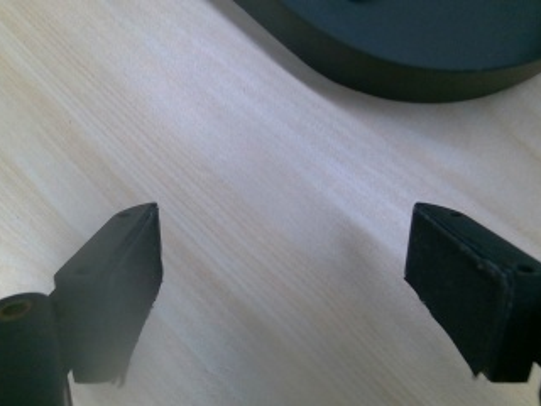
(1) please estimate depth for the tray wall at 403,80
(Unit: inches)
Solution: 5.0
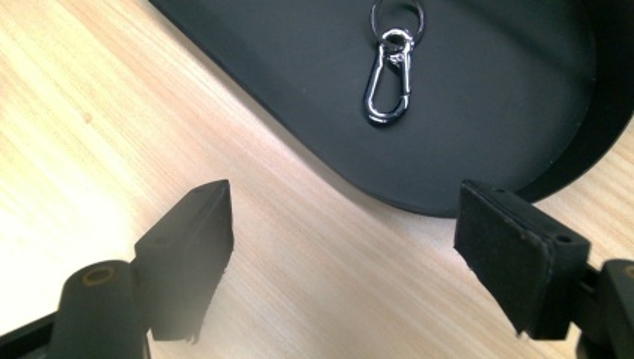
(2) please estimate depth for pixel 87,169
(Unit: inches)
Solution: 7.4
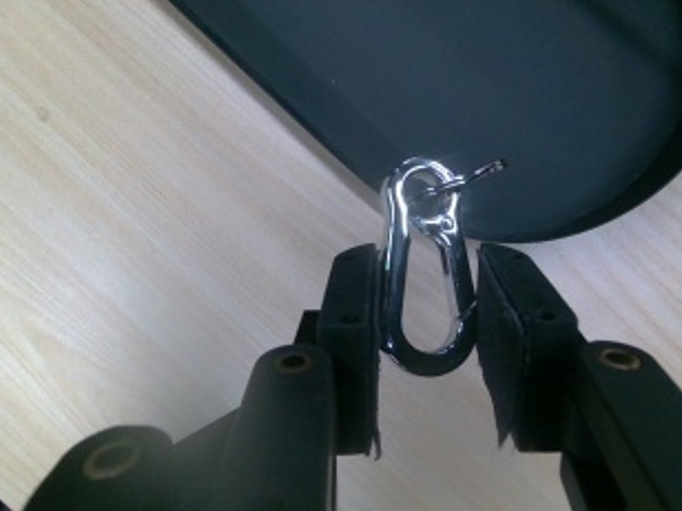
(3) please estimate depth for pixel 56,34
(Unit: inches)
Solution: 8.6
